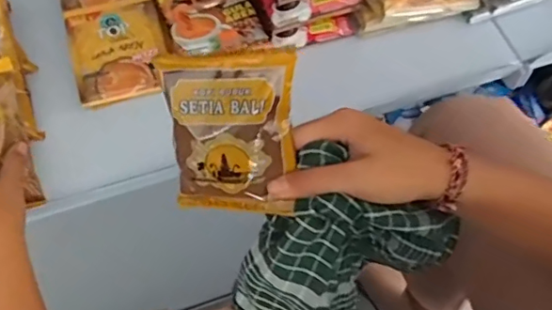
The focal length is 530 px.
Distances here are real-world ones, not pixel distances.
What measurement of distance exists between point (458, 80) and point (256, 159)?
36.2 centimetres

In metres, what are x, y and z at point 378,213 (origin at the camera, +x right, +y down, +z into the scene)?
(0.067, 0.040, 0.369)

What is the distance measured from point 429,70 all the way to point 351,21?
0.466ft

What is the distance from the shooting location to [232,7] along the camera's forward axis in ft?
1.672

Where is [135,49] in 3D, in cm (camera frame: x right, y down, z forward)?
(-13.4, -10.0, 49.1)

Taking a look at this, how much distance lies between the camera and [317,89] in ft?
2.300

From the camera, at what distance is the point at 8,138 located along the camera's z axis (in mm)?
419

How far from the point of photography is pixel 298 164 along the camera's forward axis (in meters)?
0.369

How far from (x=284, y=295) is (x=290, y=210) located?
7.0 centimetres

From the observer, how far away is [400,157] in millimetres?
363

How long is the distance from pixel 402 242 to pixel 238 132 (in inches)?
6.27

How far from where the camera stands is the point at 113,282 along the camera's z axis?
0.857m

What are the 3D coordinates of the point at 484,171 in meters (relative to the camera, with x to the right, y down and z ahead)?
(0.139, 0.011, 0.380)

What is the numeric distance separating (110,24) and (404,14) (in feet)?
0.917

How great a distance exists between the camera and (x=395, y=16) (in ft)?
1.675

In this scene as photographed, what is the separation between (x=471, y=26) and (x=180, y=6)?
298mm

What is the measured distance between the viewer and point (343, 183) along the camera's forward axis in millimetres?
358

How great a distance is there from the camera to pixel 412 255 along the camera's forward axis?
0.425 m
